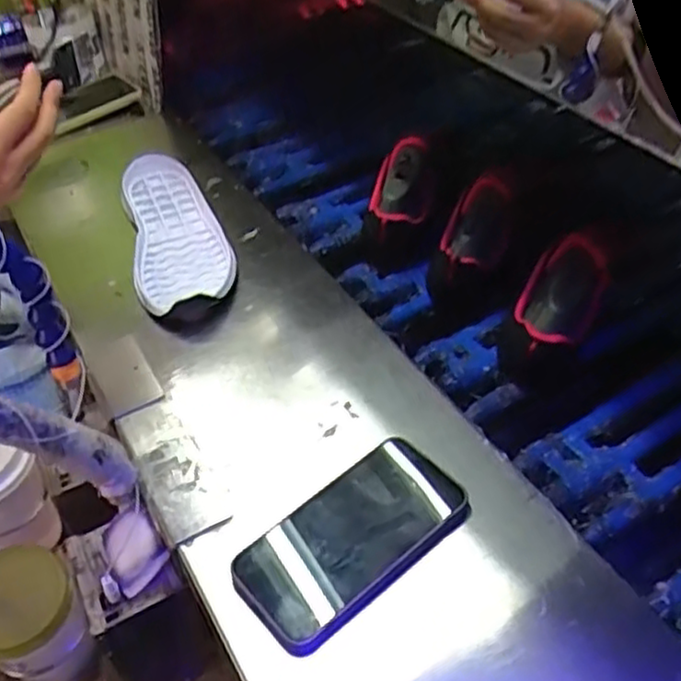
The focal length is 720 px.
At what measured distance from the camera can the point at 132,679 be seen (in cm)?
60.3

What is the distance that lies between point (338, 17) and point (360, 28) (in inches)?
2.69

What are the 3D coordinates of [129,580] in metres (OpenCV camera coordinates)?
(-0.158, 0.180, 0.537)

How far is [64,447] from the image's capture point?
0.490 metres

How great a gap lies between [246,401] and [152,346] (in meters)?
0.119

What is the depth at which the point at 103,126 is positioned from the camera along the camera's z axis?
1000mm

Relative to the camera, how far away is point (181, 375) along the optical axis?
2.068 feet

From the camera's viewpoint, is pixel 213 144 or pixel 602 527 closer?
pixel 602 527

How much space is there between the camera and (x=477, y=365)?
0.674m

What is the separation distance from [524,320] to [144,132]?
0.666 meters

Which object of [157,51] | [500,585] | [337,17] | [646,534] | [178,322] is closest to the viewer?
[500,585]

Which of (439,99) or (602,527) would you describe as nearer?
(602,527)

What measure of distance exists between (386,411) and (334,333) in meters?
0.101

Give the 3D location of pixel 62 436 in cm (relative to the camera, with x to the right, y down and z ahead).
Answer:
(-18.8, 6.5, 48.3)

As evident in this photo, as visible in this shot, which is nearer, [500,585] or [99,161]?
[500,585]

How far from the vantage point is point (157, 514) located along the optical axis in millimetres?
532

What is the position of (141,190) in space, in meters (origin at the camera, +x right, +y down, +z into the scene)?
(-0.230, -0.173, 0.827)

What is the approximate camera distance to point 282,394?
0.609m

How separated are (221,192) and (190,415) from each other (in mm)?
341

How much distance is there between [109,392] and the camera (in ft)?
2.031

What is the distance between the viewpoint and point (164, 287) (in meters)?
0.715

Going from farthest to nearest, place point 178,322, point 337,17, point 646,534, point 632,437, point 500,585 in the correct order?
point 337,17 → point 178,322 → point 632,437 → point 646,534 → point 500,585

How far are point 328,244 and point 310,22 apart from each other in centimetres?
64.6
